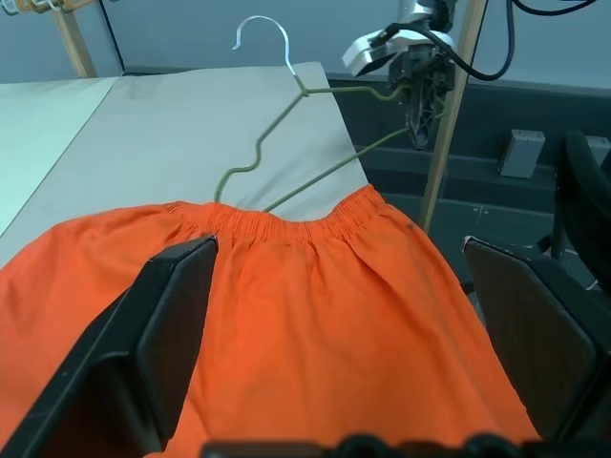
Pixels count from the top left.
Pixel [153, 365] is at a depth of 65 millimetres.
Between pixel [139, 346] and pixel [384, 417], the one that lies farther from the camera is pixel [384, 417].
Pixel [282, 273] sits 296 millimetres from the camera.
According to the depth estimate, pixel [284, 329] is 261 millimetres from the camera.
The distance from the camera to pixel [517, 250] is 84 millimetres.
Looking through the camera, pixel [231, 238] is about 334 millimetres away.
